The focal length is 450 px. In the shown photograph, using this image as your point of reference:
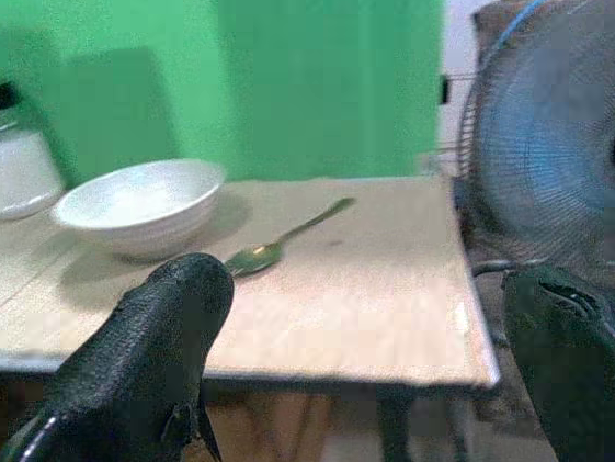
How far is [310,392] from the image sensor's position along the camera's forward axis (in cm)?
29.1

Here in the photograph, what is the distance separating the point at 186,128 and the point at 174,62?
8.1 cm

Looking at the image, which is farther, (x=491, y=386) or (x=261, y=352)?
(x=261, y=352)

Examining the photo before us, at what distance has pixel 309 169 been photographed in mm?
585

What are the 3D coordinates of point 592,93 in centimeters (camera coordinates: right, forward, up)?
(36.1, 55.2, 17.4)

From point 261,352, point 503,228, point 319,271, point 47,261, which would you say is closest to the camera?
point 261,352

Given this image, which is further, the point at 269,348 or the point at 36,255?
the point at 36,255

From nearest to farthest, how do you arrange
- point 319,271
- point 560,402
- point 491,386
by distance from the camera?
point 560,402, point 491,386, point 319,271

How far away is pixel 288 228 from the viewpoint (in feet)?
1.571

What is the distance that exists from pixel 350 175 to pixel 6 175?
42.5cm

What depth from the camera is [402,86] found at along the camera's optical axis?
1.693 feet

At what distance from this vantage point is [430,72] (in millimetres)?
504

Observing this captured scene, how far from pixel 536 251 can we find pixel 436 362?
499 mm

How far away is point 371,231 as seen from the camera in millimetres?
457

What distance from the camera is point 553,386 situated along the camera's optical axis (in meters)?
0.077

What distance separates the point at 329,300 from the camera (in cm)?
36.3

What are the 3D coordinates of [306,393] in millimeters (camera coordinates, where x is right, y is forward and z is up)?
(-1, 292, -107)

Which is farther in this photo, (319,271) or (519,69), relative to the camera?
(519,69)

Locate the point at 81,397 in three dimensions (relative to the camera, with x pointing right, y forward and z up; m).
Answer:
(-0.028, 0.057, -0.021)

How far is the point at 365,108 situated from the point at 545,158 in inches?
10.48

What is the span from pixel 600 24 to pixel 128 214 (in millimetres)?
609

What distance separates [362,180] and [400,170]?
5.0 cm

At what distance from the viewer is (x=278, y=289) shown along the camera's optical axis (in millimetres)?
386
